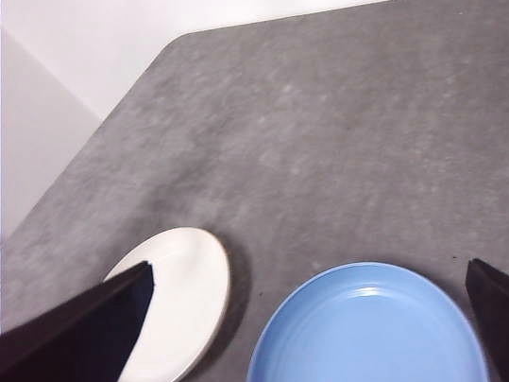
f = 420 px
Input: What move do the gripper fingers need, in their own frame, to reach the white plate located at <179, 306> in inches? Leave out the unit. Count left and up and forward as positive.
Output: [+5.8, -9.7, +11.6]
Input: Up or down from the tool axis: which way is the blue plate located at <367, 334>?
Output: down
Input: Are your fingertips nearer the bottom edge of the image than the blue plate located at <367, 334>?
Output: no
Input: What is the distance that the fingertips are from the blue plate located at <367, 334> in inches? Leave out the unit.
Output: 11.4
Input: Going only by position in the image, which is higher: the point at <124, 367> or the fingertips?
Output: the fingertips
